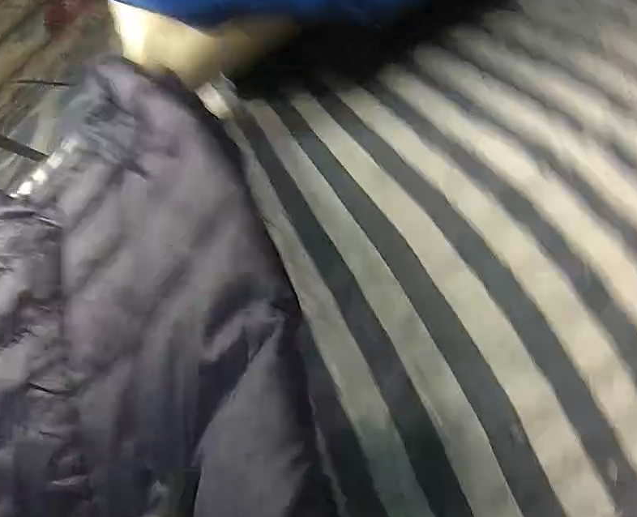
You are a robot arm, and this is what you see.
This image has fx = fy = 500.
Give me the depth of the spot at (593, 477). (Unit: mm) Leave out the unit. 118
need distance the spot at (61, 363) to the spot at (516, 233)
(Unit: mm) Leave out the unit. 194
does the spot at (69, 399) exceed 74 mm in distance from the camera Yes
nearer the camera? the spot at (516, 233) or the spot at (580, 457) spot at (580, 457)
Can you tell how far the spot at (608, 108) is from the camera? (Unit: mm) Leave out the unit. 189
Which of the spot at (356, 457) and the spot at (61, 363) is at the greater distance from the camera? spot at (61, 363)
